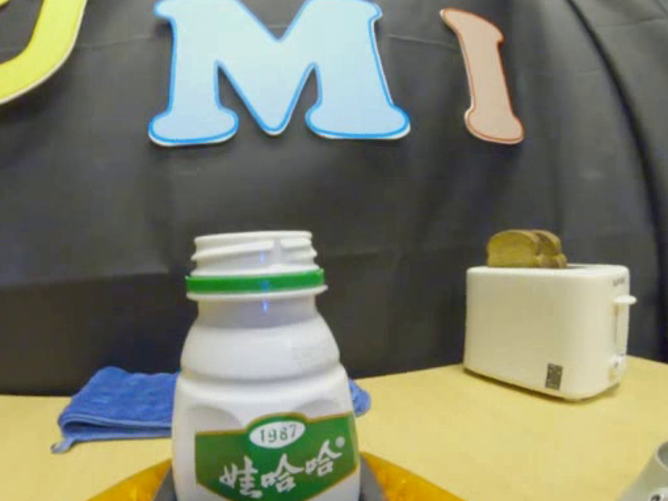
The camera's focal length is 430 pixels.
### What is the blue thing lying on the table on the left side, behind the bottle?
It looks like a folded blue cloth or towel.

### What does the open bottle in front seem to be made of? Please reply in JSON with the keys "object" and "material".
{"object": "bottle", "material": "plastic"}

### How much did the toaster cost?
I can't tell the toaster's price from this photo.

### From point (500,307), how far is the bottle at (267,459)?
~52.7 cm.

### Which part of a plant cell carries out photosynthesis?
The chloroplast

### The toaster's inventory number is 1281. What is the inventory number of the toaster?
1281

